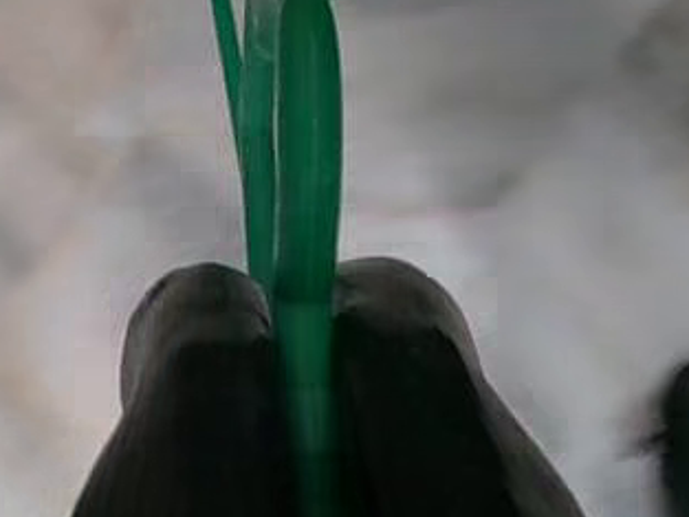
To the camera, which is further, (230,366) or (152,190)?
(152,190)

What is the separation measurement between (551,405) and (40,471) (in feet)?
1.221

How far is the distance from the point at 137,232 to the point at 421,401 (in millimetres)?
595

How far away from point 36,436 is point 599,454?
1.330 feet

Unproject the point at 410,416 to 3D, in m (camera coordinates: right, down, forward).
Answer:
(0.005, 0.012, 0.067)

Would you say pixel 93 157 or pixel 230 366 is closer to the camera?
pixel 230 366

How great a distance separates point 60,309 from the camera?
63.6cm

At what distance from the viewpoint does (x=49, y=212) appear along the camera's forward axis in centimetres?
63.6

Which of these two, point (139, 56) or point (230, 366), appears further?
point (139, 56)

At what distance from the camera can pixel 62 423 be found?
635 millimetres

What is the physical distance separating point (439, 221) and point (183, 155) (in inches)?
7.57

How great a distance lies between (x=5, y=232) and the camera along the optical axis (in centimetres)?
63.4

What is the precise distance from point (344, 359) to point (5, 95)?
633 millimetres

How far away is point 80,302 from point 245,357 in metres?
0.595

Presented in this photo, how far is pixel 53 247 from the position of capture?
0.636m

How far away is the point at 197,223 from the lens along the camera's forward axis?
25.35 inches

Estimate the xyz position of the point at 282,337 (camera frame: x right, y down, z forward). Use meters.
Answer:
(-0.005, 0.007, 0.075)

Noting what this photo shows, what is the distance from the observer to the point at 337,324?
76mm

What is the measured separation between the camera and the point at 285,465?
0.065m

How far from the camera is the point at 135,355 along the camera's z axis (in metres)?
0.078

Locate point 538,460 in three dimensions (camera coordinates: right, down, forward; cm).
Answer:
(1.4, 1.5, 6.8)
